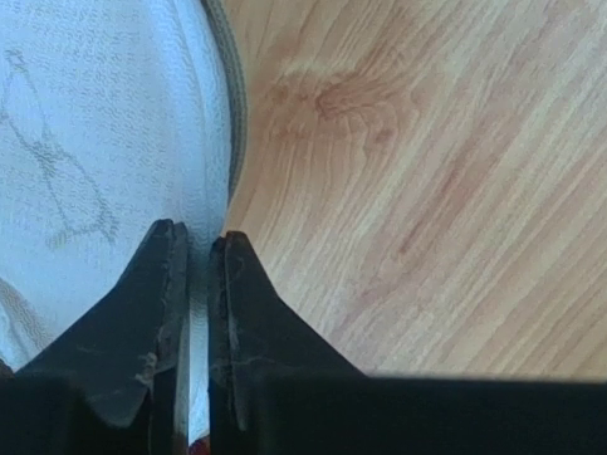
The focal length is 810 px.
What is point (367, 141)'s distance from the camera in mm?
243

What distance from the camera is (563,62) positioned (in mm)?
232

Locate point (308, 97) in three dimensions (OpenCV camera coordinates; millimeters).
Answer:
(1, -39, 241)

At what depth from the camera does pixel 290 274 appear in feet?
0.85

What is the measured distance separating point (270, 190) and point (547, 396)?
21.6cm

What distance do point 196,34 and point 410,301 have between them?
145 mm

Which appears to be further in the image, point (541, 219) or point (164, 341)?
point (541, 219)

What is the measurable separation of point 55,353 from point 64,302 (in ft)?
0.33

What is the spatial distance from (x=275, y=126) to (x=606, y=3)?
0.10 metres

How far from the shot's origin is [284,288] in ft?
0.85

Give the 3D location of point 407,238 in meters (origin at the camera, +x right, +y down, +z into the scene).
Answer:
(0.031, 0.003, 0.251)

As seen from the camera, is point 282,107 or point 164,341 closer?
point 164,341

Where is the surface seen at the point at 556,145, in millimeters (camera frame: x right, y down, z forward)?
(71, -24, 239)

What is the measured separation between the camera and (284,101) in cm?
24.2

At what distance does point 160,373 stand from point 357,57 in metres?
0.17

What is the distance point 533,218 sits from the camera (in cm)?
24.6

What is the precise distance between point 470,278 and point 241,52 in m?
0.10

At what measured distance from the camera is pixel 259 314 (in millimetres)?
100

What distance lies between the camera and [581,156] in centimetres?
23.9

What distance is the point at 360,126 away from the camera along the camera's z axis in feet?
0.80
